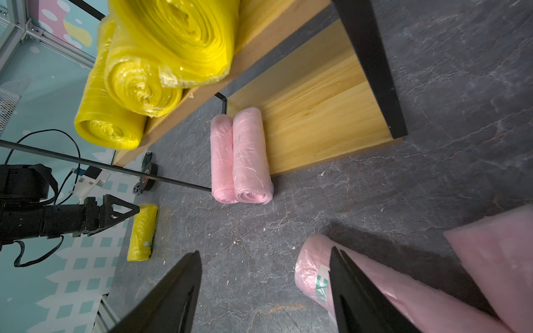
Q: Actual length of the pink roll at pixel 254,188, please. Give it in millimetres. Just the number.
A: 137
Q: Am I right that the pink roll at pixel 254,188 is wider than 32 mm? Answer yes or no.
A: Yes
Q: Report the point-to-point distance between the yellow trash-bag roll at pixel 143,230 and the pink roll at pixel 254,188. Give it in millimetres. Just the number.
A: 412
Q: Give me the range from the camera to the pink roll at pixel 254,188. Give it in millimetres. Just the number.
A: 238
